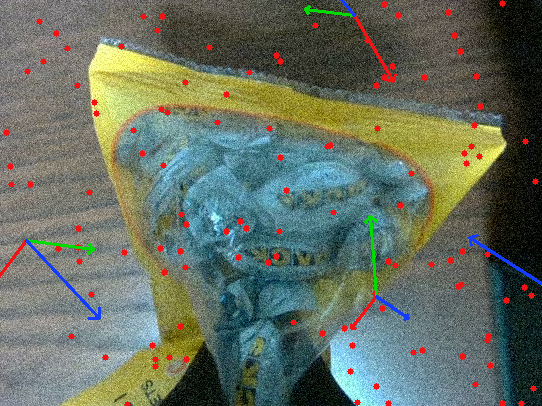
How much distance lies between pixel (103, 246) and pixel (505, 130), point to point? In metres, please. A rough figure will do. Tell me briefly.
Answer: They're about 0.17 metres apart.
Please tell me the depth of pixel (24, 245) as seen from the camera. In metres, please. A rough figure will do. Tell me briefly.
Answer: The camera is 0.15 metres from pixel (24, 245).
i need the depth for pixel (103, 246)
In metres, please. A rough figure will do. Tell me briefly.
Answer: Approximately 0.15 metres.
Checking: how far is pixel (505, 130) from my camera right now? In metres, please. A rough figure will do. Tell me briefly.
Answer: 0.15 metres from the camera.
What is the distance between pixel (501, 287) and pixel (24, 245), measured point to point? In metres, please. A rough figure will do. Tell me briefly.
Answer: Best guess: 0.20 metres.
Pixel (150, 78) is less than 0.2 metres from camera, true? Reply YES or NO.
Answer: YES.
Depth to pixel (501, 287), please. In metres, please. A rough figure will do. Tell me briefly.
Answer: The camera is 0.15 metres from pixel (501, 287).
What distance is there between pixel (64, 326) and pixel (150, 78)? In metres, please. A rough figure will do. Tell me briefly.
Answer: roughly 0.11 metres
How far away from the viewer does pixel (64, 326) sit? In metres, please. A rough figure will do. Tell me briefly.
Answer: Close to 0.15 metres.
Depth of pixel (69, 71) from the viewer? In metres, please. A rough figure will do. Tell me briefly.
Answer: About 0.14 metres from the camera.
